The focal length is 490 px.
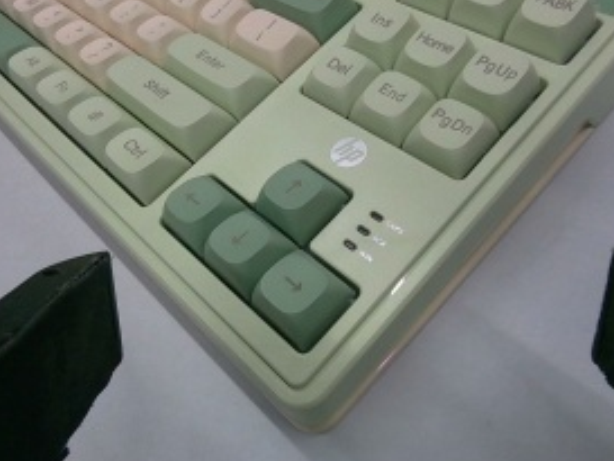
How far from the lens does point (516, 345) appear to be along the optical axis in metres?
0.12

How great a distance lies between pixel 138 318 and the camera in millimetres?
144

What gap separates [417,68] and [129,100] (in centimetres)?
8.9

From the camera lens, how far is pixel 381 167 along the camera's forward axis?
0.13 meters

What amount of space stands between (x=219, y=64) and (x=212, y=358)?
89 mm

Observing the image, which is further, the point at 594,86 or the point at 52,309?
the point at 594,86

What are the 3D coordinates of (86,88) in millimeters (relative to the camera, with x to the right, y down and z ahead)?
(-73, -47, 162)

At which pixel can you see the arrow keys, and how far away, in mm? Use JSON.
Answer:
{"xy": [255, 239], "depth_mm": 118}

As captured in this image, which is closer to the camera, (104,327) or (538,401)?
(104,327)

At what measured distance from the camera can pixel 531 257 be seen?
0.442 feet

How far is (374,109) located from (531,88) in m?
0.04

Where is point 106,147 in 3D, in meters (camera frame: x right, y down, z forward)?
(-0.059, -0.025, 0.145)

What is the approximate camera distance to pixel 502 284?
13.2 centimetres

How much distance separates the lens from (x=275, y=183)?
12.5 cm

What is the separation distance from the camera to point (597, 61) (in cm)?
13.1

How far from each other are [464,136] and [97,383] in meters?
0.10

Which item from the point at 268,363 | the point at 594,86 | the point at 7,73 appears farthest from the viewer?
the point at 7,73

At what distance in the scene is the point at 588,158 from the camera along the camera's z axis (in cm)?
14.8
